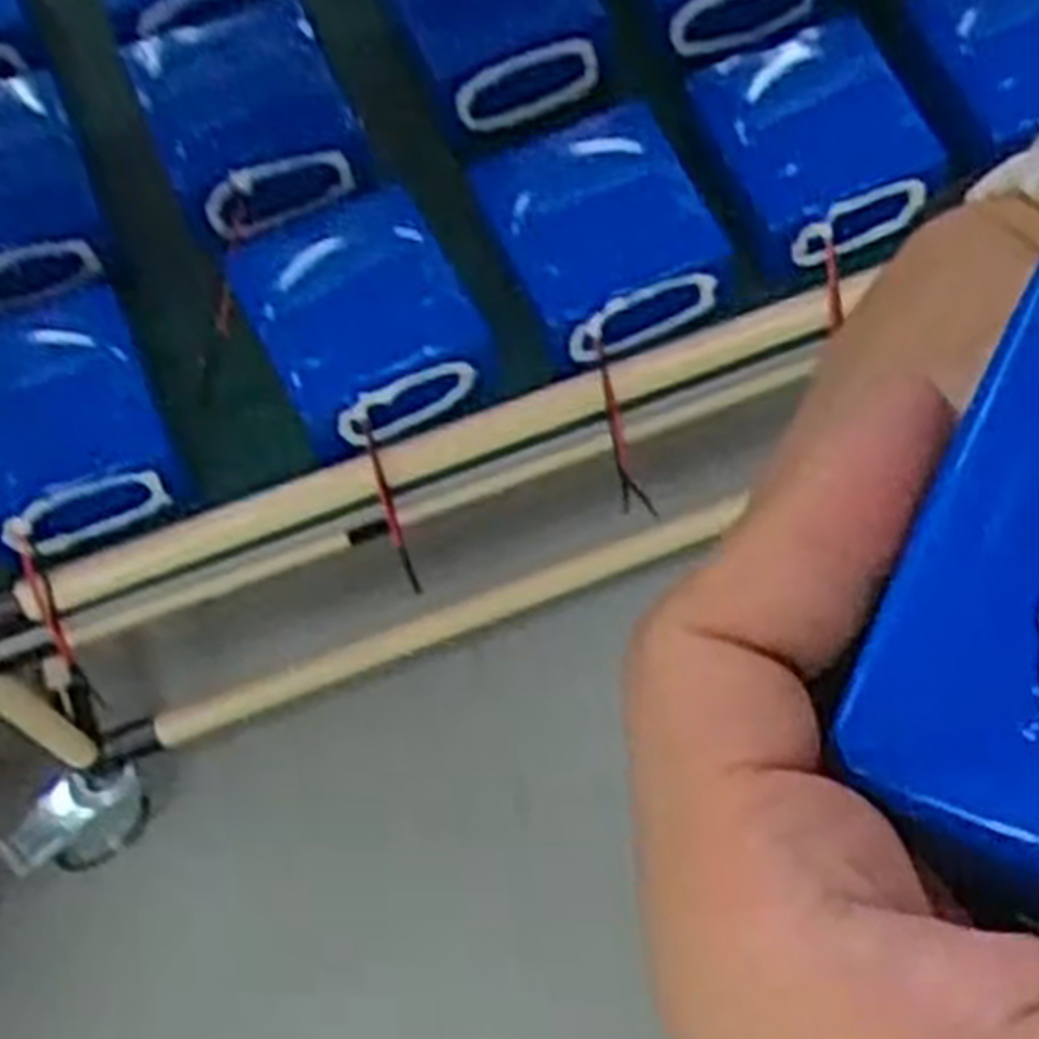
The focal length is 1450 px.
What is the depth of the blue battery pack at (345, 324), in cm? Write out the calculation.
Endpoints: (312, 213), (421, 430)
True size ≈ 17.1 cm
Apparent size = sqrt((421 - 312)^2 + (430 - 213)^2) = 243 px
Depth = focal length * true size / apparent size = 1450 * 17.1 / 243 = 102.0 cm
